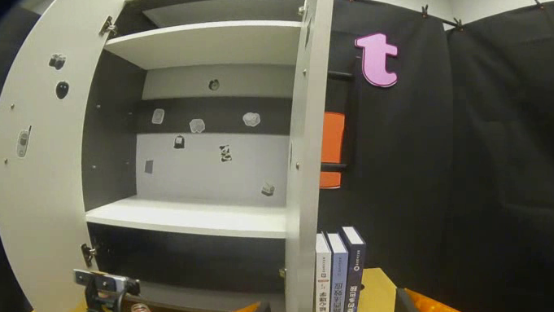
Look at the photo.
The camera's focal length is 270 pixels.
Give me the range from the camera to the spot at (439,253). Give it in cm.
It's about 92.8 cm away.
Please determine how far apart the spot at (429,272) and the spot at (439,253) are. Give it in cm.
My estimate is 11.4 cm.
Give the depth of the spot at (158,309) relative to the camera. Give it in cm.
It's about 59.6 cm away.
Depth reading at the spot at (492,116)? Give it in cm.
It's 76.0 cm away.
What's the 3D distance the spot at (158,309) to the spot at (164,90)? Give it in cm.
I get 77.0 cm.
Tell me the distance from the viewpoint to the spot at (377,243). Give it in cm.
Roughly 95.4 cm from the viewpoint.
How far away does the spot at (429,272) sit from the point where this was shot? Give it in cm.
Its depth is about 92.7 cm.
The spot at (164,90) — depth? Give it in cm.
It's about 79.0 cm away.
